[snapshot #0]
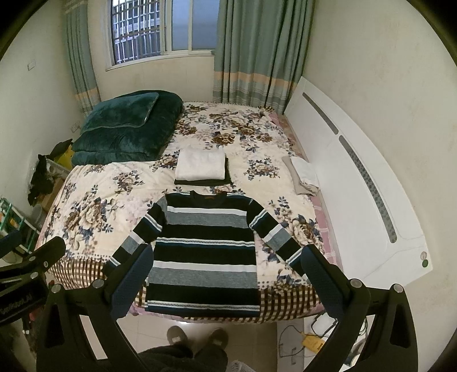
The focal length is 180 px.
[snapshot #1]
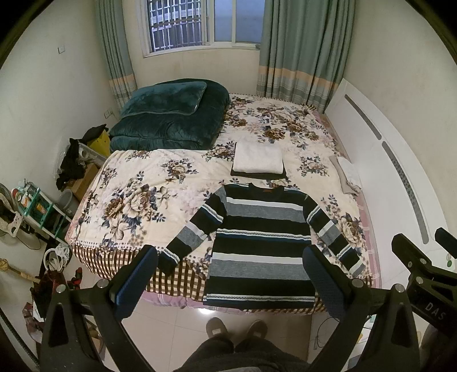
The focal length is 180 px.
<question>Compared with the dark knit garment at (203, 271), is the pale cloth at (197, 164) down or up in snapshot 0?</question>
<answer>Up.</answer>
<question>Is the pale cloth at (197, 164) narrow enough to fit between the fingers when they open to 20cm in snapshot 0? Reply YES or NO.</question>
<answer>NO.</answer>
